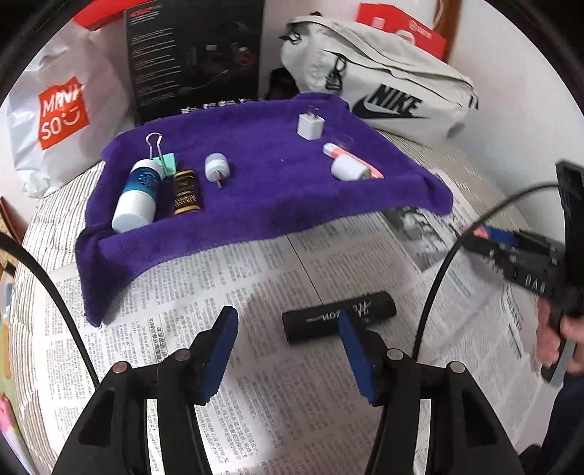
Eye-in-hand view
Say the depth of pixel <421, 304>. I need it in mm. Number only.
158
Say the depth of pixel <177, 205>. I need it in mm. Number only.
174
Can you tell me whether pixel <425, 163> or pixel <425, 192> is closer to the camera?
pixel <425, 192>
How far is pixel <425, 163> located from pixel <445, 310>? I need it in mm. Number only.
254
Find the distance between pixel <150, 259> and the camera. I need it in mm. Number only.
148
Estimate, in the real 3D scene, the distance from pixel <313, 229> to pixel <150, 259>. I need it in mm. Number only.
135
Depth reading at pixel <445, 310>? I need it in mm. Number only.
155
